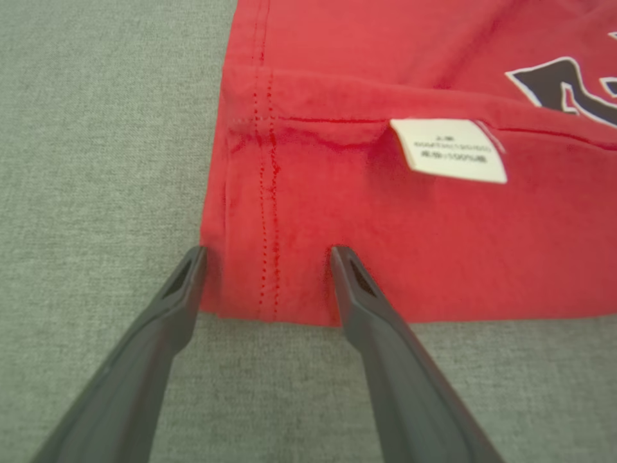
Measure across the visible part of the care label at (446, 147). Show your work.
Physical size ≈ 2.6 cm
Edges: (400, 142), (498, 153)
Size in the image = sqrt((498 - 400)^2 + (153 - 142)^2) = 99 px
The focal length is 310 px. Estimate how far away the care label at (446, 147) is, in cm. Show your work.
Distance from the camera = focal length * physical size / size in the image = 310 * 2.6 / 99 = 8.1 cm
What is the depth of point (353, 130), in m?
0.110
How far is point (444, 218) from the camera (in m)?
0.108
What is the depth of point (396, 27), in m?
0.153
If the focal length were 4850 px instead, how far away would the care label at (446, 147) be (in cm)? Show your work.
Distance from the camera = focal length * physical size / size in the image = 4850 * 2.6 / 99 = 127.4 cm
